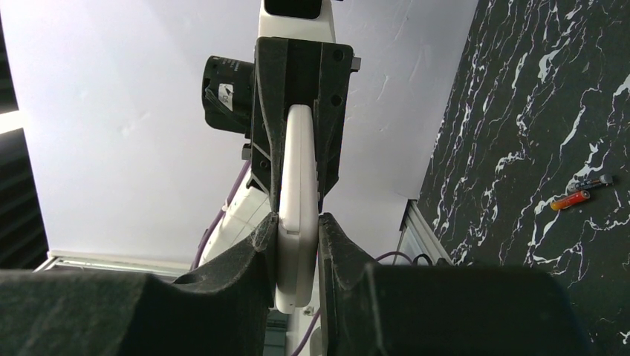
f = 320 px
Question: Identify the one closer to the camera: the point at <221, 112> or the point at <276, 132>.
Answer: The point at <276, 132>

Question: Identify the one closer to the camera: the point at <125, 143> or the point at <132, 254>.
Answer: The point at <125, 143>

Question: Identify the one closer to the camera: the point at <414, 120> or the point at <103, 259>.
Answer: The point at <414, 120>

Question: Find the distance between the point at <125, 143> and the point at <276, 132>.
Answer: 69.3 cm

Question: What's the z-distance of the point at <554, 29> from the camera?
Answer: 42.5 cm

